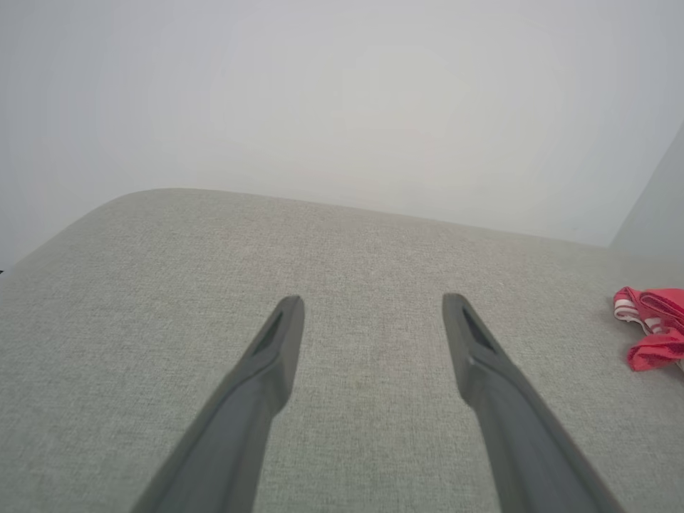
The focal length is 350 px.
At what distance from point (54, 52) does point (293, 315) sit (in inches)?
29.81

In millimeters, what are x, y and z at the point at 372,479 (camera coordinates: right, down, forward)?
(17, 119, 187)

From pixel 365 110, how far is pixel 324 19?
14.9 centimetres

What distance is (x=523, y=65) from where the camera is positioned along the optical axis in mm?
531

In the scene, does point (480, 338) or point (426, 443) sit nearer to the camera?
point (480, 338)

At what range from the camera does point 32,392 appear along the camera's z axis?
21.6 centimetres

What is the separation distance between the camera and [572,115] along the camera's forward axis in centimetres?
56.4

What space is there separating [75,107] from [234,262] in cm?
54.4

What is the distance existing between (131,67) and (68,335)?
0.521 metres

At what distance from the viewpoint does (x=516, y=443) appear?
59 millimetres

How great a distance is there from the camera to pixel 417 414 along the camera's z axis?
0.216 meters

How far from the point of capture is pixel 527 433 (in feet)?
0.195

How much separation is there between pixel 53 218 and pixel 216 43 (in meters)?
0.519

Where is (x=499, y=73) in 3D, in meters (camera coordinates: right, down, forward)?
(0.261, -0.307, 0.542)

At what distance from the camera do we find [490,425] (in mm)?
68

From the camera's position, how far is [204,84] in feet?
1.950

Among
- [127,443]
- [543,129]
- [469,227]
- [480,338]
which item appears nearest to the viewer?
[480,338]

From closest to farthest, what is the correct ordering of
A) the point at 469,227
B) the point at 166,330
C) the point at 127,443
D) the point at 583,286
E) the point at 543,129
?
the point at 127,443, the point at 166,330, the point at 583,286, the point at 469,227, the point at 543,129

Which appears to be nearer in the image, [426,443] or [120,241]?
[426,443]

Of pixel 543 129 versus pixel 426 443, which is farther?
pixel 543 129

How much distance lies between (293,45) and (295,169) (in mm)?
205

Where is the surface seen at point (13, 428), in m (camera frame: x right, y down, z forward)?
(-0.177, 0.093, 0.198)

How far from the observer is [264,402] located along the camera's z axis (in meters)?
0.076
